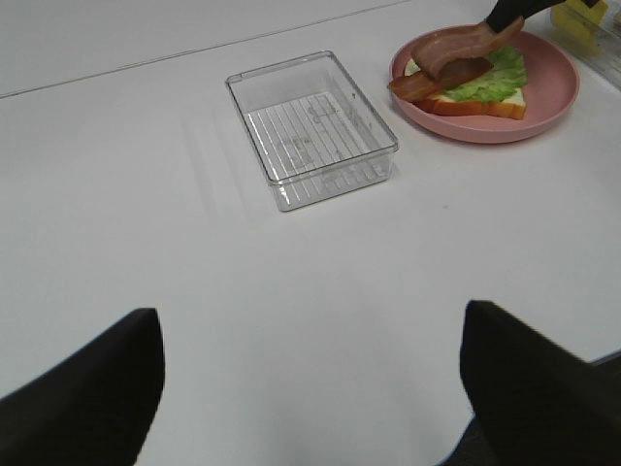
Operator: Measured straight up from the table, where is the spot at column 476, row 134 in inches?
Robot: Roughly 0.8 inches.
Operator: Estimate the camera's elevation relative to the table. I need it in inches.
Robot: Roughly 14.0 inches.
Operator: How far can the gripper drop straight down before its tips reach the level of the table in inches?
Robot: Roughly 9.6 inches.
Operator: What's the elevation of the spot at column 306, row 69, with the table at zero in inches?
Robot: Roughly 1.3 inches.
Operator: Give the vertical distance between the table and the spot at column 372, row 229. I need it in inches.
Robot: Roughly 0.0 inches.
